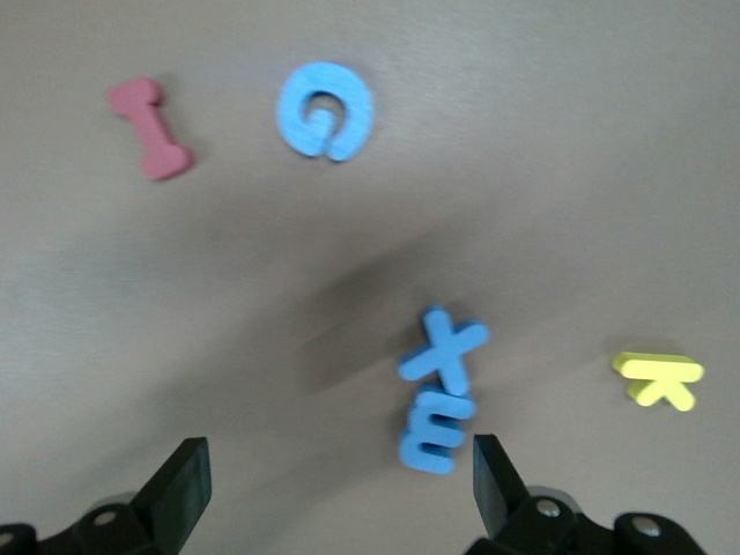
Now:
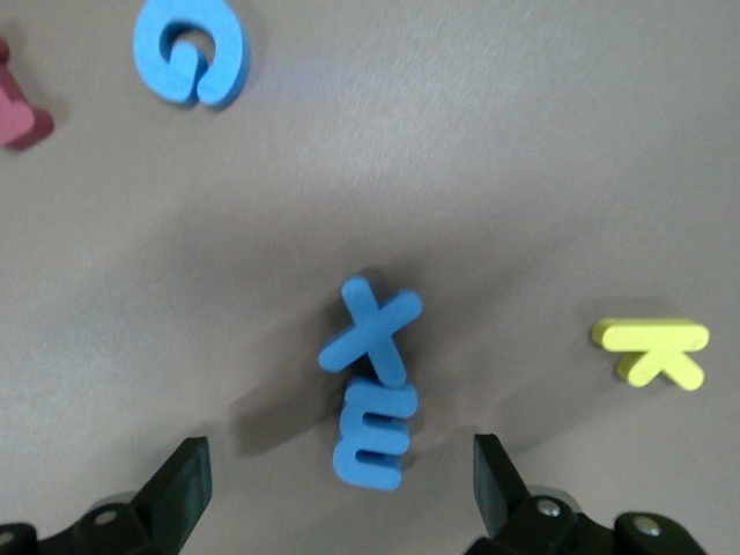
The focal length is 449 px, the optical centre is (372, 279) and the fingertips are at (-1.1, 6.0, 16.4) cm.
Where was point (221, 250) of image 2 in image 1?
[330, 277]
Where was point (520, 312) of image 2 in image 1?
[559, 342]
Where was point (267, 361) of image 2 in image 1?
[354, 368]
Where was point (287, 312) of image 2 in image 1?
[376, 329]
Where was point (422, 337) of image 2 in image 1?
[481, 357]
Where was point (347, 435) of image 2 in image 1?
[413, 430]
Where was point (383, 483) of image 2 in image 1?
[438, 469]
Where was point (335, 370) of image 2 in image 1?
[412, 379]
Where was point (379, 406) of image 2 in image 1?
[443, 409]
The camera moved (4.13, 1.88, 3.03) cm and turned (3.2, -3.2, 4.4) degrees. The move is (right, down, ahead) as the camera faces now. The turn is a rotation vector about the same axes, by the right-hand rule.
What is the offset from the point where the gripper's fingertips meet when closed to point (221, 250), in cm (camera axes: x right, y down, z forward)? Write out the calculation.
Match in image 1: (330, 277)
Lens distortion: small
With the camera's turn undone = (330, 277) rotated by (-3.2, 3.2, -4.4) degrees = (356, 304)
Shift in x = 356 − 221 = 135 px
Pixels from centre = 356 − 372 = -16 px
Depth = (focal length × move right − pixels from centre × move ahead) ÷ shift = (449 × 4.13 − (-16) × 3.03) ÷ 135 = (1854.37 − (-48.48)) ÷ 135 = 1902.85 ÷ 135 = 14.1 cm
Right of the camera = (x − centre x) × depth ÷ focal length = (221 − 372) × 14.1 ÷ 449 = -4.7 cm
Down from the camera = (y − centre y) × depth ÷ focal length = (250 − 279) × 14.1 ÷ 449 = -0.9 cm
From the fingertips = (right, down, depth) − fingertips = (-4.7, -0.9, 14.1) − (-1.1, 6.0, 16.4) = (-3.6, -6.9, -2.3) cm
Between the fingers? no
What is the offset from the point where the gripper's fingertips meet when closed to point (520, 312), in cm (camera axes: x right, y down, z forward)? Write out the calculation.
Match in image 1: (559, 342)
Lens distortion: small
With the camera's turn undone = (559, 342) rotated by (-3.2, 3.2, -4.4) degrees = (596, 354)
Shift in x = 596 − 520 = 76 px
Pixels from centre = 596 − 372 = 224 px
Depth = (focal length × move right − pixels from centre × move ahead) ÷ shift = (449 × 4.13 − 224 × 3.03) ÷ 76 = (1854.37 − 678.72) ÷ 76 = 1175.65 ÷ 76 = 15.5 cm
Right of the camera = (x − centre x) × depth ÷ focal length = (520 − 372) × 15.5 ÷ 449 = 5.1 cm
Down from the camera = (y − centre y) × depth ÷ focal length = (312 − 279) × 15.5 ÷ 449 = 1.1 cm
From the fingertips = (right, down, depth) − fingertips = (5.1, 1.1, 15.5) − (-1.1, 6.0, 16.4) = (6.2, -4.9, -0.9) cm
Between the fingers? no
